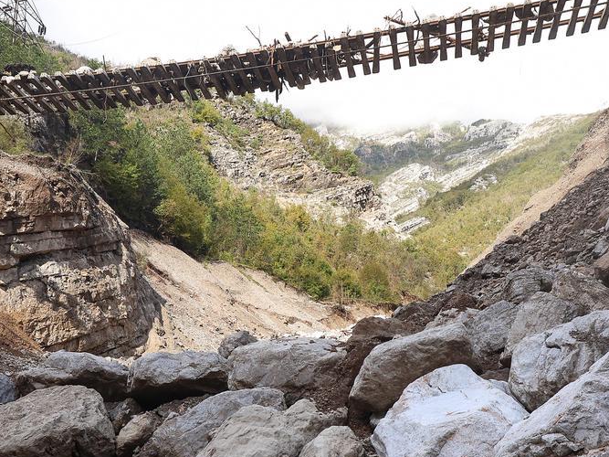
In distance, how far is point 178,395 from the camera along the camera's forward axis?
6085mm

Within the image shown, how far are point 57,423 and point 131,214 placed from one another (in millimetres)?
13846

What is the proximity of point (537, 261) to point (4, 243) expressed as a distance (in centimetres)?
960

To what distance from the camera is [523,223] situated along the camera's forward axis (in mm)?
12053

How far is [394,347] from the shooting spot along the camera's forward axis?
489 centimetres

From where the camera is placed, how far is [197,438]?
16.5 ft

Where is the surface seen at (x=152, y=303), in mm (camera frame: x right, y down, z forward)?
(-3390, 1720, 14310)

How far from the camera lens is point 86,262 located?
13.0m

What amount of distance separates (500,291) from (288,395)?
2.72 meters

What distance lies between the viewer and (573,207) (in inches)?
378

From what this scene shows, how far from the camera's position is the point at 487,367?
5122 millimetres

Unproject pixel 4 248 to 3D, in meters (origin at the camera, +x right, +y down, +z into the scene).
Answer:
(-5.71, 0.42, 12.38)

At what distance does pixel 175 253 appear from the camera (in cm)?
1832

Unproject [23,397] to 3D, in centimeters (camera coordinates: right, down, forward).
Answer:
(-257, 155, 577)

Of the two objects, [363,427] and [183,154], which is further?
[183,154]

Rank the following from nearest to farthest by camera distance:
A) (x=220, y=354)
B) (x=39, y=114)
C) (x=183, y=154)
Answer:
1. (x=220, y=354)
2. (x=39, y=114)
3. (x=183, y=154)

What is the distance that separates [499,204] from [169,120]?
2072cm

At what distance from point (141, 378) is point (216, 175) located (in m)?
29.4

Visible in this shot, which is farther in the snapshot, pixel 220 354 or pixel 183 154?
pixel 183 154

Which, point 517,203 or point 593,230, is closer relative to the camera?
point 593,230

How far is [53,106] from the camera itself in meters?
12.9

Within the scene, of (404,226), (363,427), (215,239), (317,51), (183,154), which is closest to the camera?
(363,427)

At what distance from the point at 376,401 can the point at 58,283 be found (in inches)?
369
